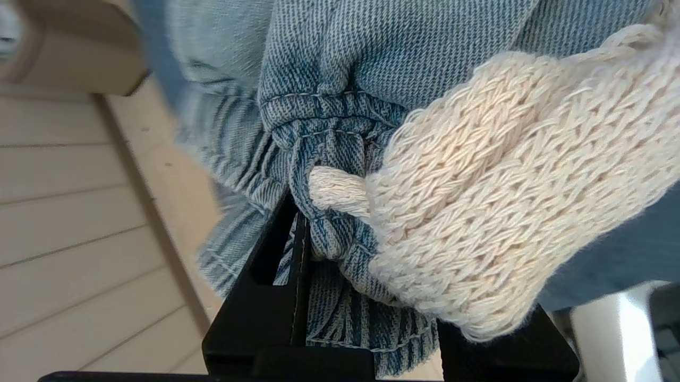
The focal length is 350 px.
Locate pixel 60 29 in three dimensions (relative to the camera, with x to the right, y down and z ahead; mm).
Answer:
(-658, -389, 795)

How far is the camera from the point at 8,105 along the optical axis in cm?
88.3

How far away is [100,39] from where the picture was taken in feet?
2.886

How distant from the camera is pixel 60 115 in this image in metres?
0.998

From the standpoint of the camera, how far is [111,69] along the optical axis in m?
0.993

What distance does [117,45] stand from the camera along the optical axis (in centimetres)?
92.3

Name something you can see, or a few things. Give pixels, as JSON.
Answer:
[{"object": "gathered waistband", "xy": [329, 159]}, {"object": "drawstring", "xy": [505, 201]}]

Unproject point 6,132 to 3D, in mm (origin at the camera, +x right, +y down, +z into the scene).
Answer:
(-849, -159, 861)

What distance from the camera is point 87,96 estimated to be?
1100 millimetres

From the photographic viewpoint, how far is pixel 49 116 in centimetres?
96.9

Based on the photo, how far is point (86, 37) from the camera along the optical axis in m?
0.849
